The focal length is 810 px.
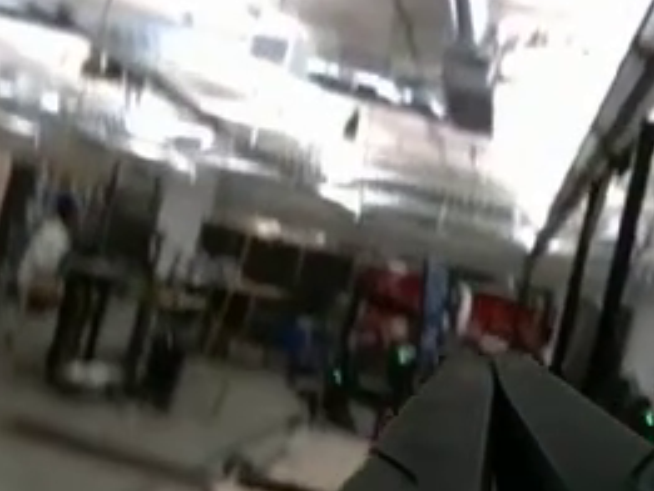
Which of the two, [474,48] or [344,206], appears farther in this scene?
[344,206]

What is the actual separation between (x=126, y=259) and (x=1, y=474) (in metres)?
2.045

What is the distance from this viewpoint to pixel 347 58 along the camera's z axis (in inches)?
202.47

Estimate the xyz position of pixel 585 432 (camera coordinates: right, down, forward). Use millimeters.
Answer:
(25, 18, 75)

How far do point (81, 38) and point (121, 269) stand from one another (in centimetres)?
158.4

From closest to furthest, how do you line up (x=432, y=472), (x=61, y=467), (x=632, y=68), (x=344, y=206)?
(x=432, y=472) < (x=632, y=68) < (x=61, y=467) < (x=344, y=206)

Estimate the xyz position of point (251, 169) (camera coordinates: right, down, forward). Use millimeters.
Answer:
(-506, -530, 5766)

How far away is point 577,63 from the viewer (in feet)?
14.097

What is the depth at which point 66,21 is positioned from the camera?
5.386m

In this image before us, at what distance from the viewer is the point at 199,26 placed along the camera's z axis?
17.002 ft

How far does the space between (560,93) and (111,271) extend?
3.310 meters

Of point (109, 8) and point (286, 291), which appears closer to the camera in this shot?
point (109, 8)

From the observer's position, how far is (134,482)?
14.656ft

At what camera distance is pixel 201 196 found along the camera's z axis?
5.833 metres

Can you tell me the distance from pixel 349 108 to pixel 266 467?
387.4cm

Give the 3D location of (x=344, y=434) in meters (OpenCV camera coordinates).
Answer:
(0.060, 0.588, 2.529)

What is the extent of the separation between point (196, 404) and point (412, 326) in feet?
6.389

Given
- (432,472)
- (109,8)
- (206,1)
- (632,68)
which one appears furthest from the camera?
(109,8)

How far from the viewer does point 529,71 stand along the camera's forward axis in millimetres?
4472

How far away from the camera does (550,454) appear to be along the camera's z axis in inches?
2.82

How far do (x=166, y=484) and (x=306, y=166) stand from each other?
2.302 meters

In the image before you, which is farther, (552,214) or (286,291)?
(286,291)

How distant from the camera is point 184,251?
5.837 metres
